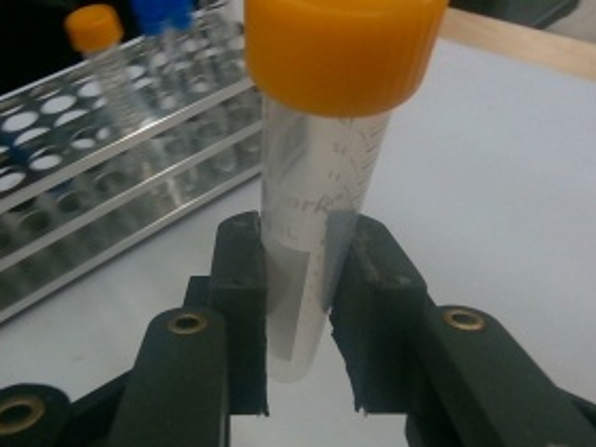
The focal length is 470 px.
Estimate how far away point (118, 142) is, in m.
0.236
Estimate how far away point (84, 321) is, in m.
0.252
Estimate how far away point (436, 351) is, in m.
0.071
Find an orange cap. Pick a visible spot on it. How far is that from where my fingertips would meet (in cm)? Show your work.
Where the fingertips would meet: pixel (300, 292), depth: about 11.2 cm
Orange cap: pixel (338, 52), depth: about 4.8 cm
Ahead = object depth - fingertip depth = 4.8 - 11.2 = -6.4 cm
Right of the fingertips: about -0.1 cm
Down from the fingertips: about -3.0 cm
Distance = sqrt(ahead^2 + right^2 + down^2) = sqrt((-6.4)^2 + (-0.1)^2 + (-3.0)^2) = 7.1 cm
